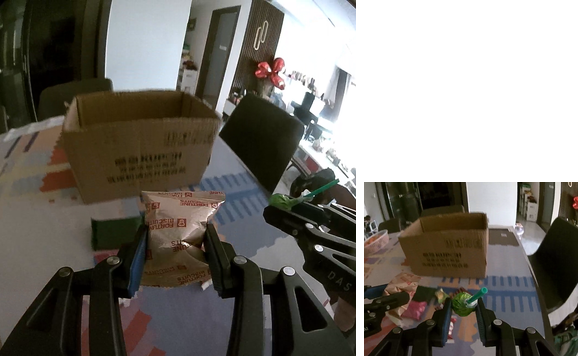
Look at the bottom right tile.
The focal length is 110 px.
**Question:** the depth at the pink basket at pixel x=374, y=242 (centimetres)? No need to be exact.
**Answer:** 50

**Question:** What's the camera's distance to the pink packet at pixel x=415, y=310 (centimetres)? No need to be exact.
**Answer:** 24

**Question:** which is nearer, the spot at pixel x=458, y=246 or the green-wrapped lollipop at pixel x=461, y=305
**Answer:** green-wrapped lollipop at pixel x=461, y=305

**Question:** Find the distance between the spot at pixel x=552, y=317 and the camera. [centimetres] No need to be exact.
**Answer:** 90

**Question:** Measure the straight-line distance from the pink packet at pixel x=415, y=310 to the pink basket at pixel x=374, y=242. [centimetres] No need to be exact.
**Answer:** 59

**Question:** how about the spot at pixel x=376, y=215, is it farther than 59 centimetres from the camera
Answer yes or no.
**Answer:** yes

